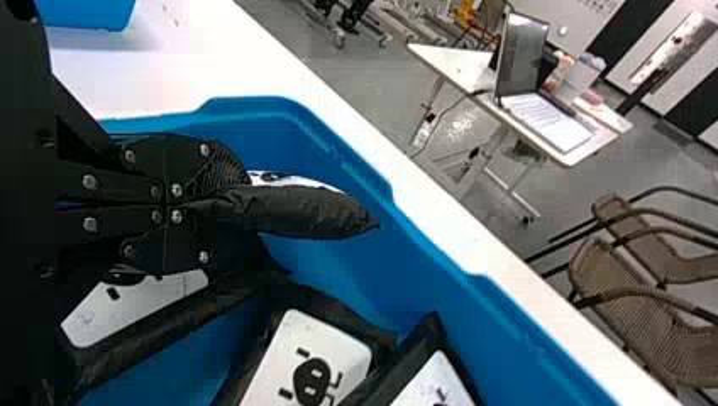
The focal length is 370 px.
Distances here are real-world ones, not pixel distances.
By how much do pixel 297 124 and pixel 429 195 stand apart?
19.6cm

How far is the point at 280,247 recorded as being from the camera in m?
0.28

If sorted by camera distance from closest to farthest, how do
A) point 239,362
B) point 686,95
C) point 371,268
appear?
1. point 239,362
2. point 371,268
3. point 686,95

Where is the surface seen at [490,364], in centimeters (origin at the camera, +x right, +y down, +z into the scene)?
(7.9, 10.3, 23.0)

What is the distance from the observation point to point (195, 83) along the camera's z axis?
394 millimetres

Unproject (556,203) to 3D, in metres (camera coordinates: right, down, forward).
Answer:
(1.292, 0.016, 2.461)

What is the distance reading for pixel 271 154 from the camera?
29.9cm

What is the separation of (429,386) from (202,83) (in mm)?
369

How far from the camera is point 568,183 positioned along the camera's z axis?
2.81m

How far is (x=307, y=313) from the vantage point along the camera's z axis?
21.3 centimetres

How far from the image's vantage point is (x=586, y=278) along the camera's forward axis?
1087 millimetres

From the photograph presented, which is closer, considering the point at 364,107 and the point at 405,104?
the point at 364,107

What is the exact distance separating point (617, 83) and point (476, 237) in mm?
7914

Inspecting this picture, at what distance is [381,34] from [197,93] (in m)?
3.34

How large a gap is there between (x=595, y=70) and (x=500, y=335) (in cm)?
133.2

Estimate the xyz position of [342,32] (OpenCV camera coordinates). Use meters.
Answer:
(-0.167, -1.334, 2.893)

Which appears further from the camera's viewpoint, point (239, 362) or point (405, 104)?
point (405, 104)

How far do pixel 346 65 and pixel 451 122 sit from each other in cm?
90.5

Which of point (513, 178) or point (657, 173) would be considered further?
point (657, 173)

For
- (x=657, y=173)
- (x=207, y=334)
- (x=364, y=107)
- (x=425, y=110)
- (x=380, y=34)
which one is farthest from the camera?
(x=657, y=173)

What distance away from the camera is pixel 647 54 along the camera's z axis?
20.307 ft

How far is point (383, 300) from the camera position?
0.27m

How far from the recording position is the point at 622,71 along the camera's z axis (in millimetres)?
6486
